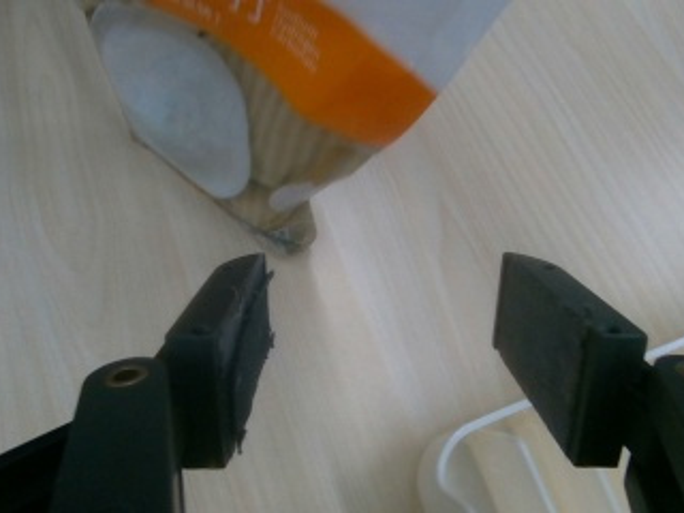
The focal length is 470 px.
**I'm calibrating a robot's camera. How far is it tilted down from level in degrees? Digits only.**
68

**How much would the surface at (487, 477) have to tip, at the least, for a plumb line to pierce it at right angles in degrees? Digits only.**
1

